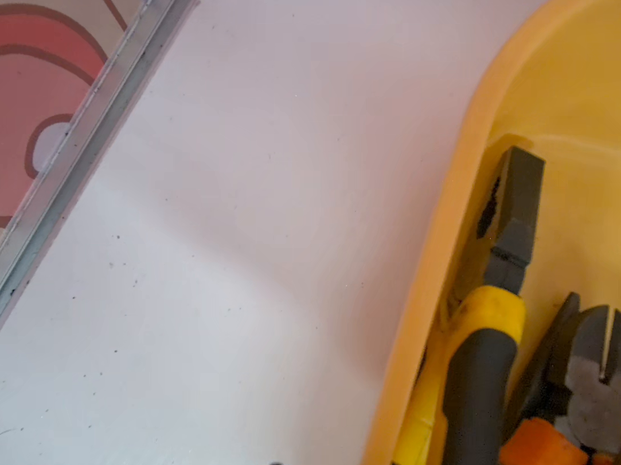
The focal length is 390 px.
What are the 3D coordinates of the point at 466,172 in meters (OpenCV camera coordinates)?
(0.033, -0.011, 0.080)

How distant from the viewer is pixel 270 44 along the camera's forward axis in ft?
0.532

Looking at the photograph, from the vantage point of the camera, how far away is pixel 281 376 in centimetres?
14.3

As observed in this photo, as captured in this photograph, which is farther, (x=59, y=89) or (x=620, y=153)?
(x=59, y=89)

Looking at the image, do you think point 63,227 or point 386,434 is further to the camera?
point 63,227

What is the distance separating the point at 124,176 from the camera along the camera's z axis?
0.523 feet

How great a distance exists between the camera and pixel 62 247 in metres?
0.157

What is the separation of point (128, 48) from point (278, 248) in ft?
0.485

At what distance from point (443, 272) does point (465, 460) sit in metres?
0.047

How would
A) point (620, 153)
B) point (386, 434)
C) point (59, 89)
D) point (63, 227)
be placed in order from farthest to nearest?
point (59, 89)
point (63, 227)
point (620, 153)
point (386, 434)

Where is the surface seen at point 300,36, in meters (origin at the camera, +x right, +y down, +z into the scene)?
(-0.003, -0.072, 0.162)

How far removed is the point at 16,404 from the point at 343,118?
0.165m

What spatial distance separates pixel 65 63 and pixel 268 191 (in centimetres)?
12.5

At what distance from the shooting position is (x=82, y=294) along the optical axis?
0.154m

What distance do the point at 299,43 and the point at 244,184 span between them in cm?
5.7

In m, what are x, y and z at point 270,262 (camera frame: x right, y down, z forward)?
(-0.015, 0.012, 0.150)

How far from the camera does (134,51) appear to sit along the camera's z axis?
22.1 centimetres

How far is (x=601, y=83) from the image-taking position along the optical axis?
0.382 feet

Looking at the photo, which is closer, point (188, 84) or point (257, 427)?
point (257, 427)

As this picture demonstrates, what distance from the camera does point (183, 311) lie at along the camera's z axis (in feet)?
0.492

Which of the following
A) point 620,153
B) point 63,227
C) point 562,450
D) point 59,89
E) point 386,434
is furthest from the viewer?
point 59,89

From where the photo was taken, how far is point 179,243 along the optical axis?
154 millimetres

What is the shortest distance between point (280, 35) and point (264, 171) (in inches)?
2.05
